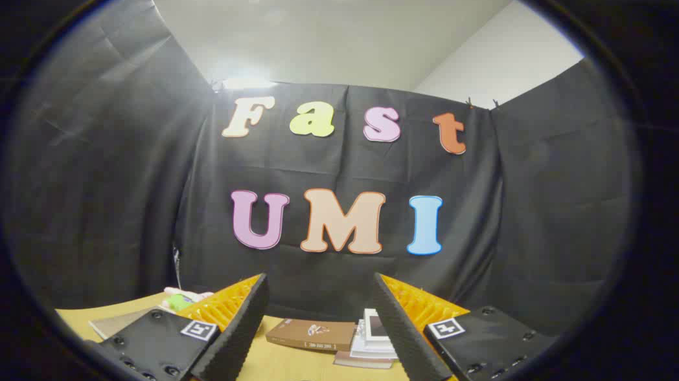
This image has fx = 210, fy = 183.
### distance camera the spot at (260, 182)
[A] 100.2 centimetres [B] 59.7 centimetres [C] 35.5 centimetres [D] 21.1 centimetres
A

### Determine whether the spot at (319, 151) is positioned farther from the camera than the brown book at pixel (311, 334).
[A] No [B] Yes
B

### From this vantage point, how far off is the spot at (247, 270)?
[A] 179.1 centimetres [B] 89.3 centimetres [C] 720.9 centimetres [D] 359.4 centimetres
B

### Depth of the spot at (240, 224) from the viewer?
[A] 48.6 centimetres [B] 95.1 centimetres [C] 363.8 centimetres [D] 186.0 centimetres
B

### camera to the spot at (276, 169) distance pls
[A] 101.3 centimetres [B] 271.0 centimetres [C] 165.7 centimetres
A

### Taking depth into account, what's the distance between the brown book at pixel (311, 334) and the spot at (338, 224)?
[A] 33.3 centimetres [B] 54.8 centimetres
B

